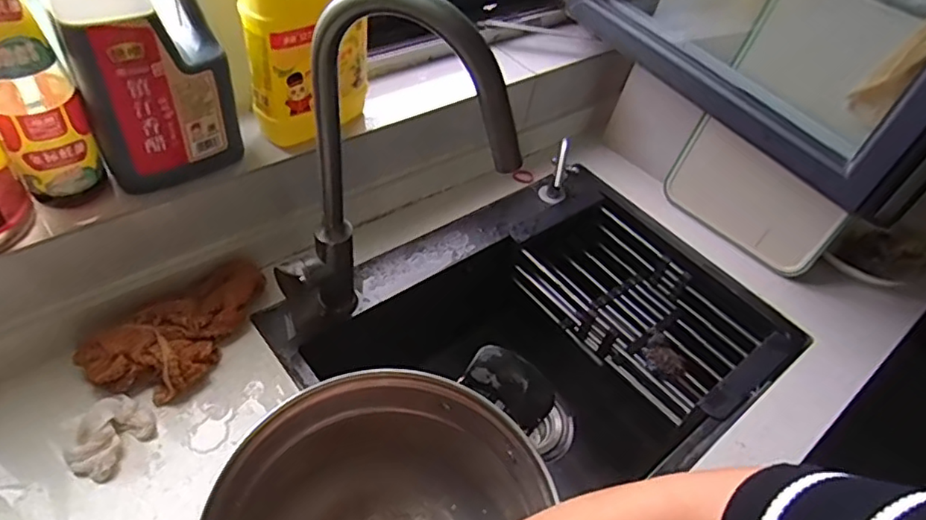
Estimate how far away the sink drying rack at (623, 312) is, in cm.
88.1
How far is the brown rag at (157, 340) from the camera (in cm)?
66.7
